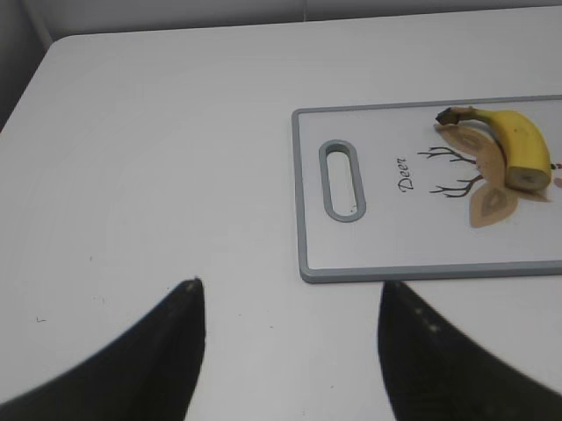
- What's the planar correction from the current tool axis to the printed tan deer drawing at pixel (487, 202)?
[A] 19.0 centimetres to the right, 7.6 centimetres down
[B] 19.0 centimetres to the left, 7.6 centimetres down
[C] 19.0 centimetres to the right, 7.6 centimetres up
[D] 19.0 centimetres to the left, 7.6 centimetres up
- A
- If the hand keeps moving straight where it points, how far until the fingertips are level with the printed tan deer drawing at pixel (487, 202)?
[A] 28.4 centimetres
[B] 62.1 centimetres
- A
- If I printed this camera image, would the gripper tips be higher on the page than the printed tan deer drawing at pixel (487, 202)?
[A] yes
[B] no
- B
